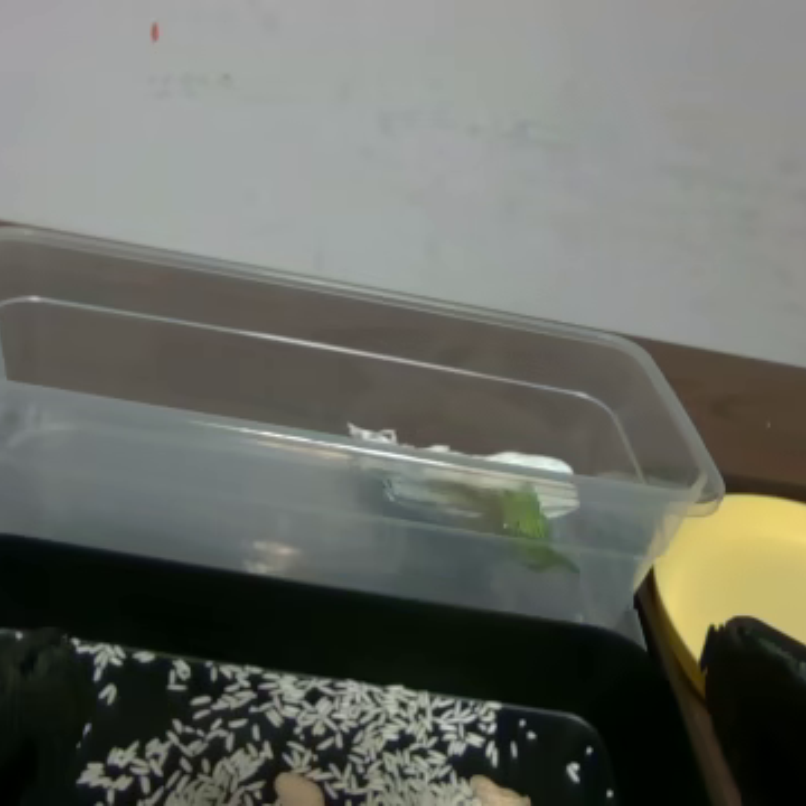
The side of the gripper that the plate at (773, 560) is on is the right.
The fingertips would draw even with the plate after a forward move of 23.8 cm.
